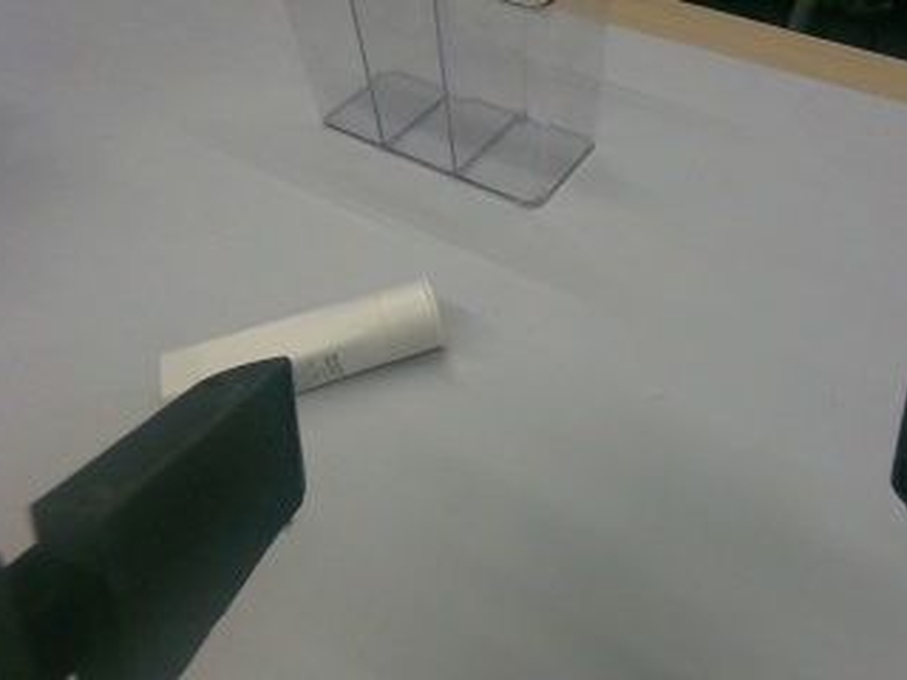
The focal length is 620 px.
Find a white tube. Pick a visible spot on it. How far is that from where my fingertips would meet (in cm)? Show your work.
Where the fingertips would meet: at (586, 375), depth ~ 11.2 cm
White tube: at (369, 332), depth ~ 19.9 cm
Forward = object depth - fingertip depth = 19.9 - 11.2 = 8.7 cm
Right of the fingertips ~ -6.3 cm
Down from the fingertips ~ -0.9 cm
Total distance = sqrt(forward**2 + right**2 + down**2) = sqrt(8.7**2 + (-6.3)**2 + (-0.9)**2) = 10.8 cm
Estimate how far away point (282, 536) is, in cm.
17.9
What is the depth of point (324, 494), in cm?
18.7
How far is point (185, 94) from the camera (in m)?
0.320
